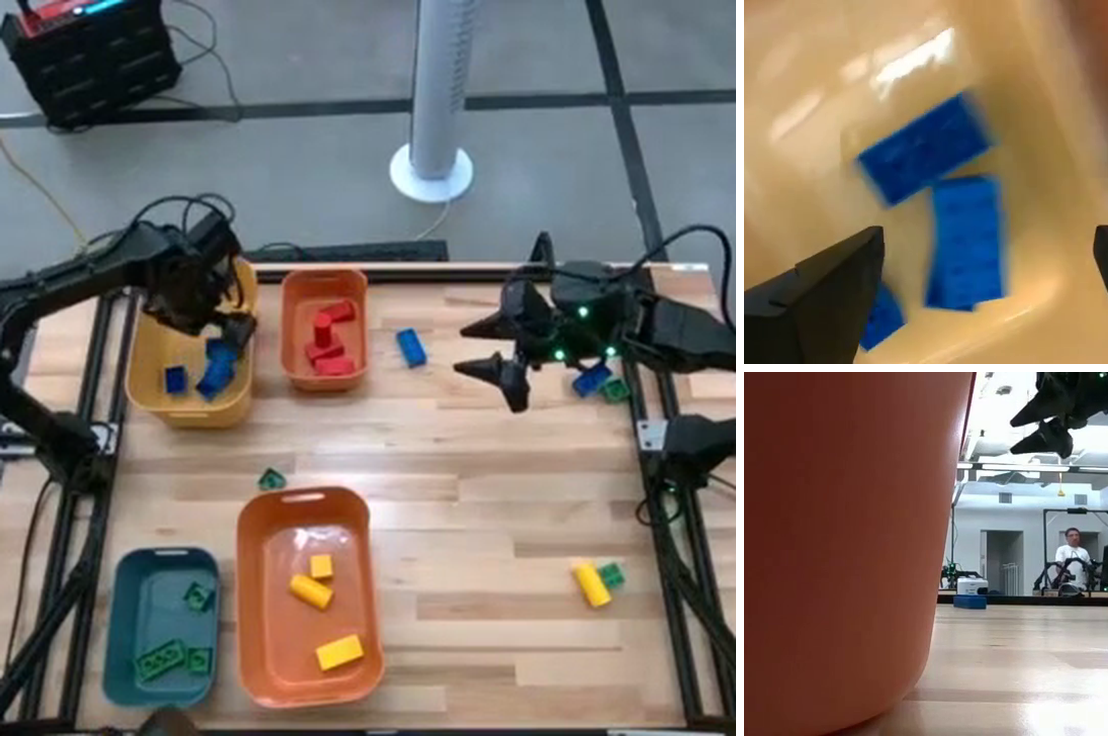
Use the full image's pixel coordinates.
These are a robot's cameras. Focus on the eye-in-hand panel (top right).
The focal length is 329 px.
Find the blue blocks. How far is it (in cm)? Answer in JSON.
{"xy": [966, 239], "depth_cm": 16.3}
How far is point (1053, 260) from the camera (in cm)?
22.1
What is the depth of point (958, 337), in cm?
22.6
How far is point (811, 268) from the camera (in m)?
0.074
